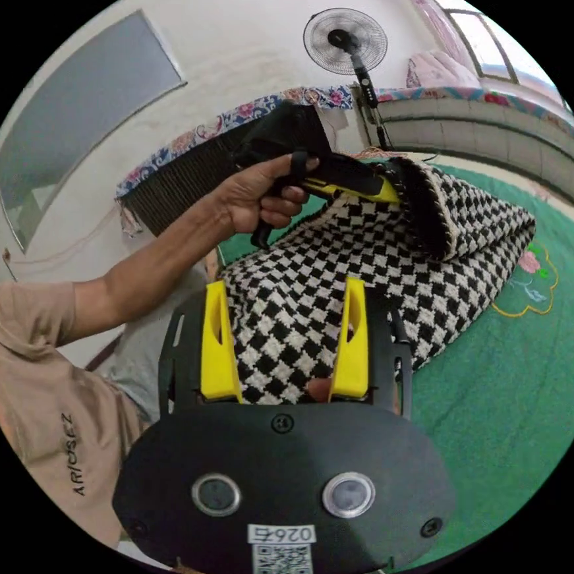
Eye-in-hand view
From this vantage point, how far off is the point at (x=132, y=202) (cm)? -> ~90.9 cm.
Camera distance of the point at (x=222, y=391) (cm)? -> ~6.1 cm.
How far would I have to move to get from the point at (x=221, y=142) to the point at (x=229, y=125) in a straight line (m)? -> ~0.129 m.
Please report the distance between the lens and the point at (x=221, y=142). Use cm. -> ~93.9 cm.
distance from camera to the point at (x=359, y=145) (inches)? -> ~54.0 in.
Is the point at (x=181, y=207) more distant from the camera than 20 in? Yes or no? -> Yes.
